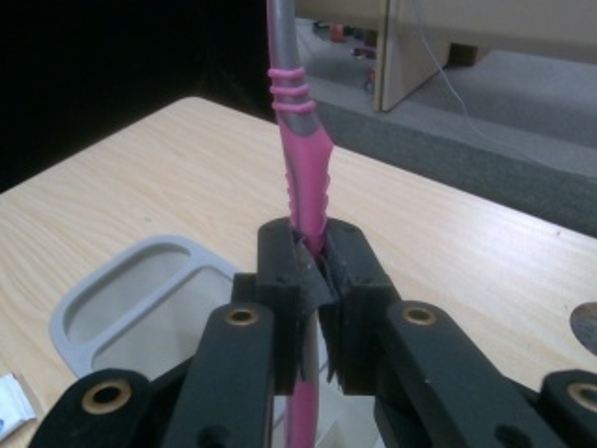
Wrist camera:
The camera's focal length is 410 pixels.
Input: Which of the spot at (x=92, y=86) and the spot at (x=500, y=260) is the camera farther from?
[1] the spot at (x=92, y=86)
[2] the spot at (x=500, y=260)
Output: [1]
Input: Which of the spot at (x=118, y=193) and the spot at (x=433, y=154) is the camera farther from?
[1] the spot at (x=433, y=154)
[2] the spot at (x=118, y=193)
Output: [1]
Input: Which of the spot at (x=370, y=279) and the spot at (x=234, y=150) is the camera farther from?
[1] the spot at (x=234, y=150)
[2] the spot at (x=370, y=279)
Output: [1]
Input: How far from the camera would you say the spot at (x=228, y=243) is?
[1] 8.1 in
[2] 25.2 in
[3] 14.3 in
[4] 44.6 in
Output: [3]
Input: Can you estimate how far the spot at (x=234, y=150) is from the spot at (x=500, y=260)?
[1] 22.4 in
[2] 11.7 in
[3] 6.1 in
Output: [2]
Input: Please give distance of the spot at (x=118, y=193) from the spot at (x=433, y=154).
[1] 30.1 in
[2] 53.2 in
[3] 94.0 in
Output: [2]
